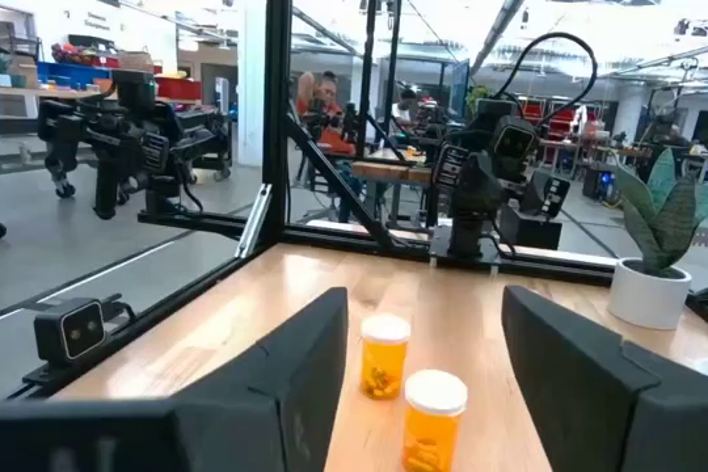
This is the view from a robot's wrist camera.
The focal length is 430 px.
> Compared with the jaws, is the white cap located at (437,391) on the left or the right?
Right.
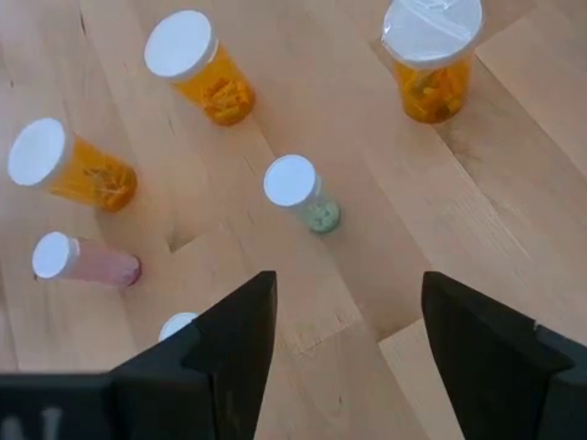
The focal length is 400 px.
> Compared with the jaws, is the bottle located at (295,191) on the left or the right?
Left.
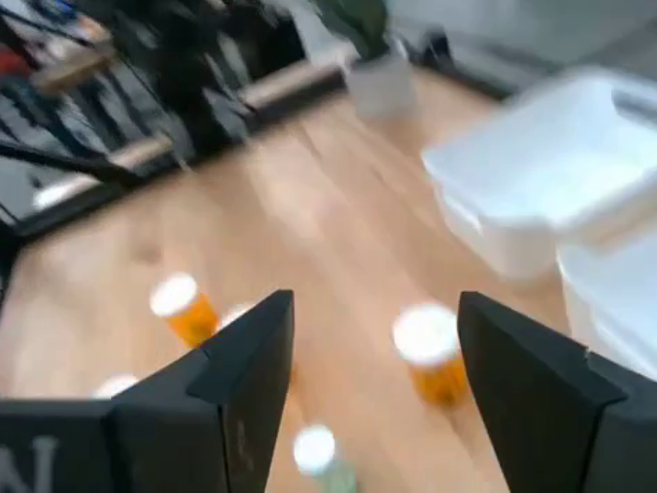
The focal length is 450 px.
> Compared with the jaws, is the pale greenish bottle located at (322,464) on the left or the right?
Left.
